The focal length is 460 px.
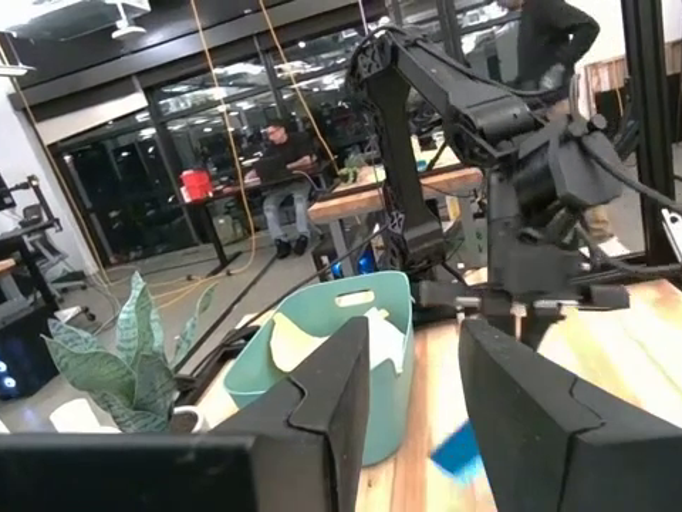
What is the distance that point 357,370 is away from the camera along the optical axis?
0.259ft

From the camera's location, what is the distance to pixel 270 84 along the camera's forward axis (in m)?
4.63

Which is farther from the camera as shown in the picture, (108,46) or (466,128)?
(108,46)

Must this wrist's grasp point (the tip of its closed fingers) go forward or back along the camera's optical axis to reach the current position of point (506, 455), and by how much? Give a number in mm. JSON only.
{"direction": "back", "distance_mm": 33}

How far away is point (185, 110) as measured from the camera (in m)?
4.83

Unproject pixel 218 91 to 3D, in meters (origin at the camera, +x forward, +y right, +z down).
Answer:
(4.707, -1.217, -1.639)

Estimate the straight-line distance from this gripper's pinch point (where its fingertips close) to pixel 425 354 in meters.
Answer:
0.57

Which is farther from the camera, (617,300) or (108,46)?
(108,46)

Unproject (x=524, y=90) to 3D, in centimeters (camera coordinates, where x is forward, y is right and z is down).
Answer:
(45.6, 18.8, -16.9)

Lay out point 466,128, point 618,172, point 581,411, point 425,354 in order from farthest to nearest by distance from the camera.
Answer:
point 425,354 > point 466,128 > point 618,172 > point 581,411

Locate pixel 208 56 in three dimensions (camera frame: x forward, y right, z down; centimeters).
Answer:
(459.7, -128.5, -194.6)

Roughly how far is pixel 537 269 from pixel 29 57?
5867 millimetres

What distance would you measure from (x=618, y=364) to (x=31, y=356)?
373.7 centimetres

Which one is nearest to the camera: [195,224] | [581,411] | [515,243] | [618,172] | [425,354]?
[581,411]

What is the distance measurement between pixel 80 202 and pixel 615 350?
5639 millimetres

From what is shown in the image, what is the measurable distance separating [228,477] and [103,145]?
567.6 cm

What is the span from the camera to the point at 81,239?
16.921 ft

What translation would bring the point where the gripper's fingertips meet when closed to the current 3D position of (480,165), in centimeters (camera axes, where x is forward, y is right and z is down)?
(31.2, 11.2, -10.4)

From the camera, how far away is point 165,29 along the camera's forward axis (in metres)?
4.64

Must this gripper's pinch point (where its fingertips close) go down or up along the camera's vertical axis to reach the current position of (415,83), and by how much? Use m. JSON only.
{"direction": "up", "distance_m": 0.215}

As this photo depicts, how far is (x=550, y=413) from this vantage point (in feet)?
0.20

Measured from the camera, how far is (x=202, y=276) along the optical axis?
15.342 ft

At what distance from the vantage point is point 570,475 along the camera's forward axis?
5.6 centimetres

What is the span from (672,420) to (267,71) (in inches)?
186.94

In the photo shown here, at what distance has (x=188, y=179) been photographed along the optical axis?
4.60 metres

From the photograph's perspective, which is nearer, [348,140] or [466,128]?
[466,128]

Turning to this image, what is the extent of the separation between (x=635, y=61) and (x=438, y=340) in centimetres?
46.5
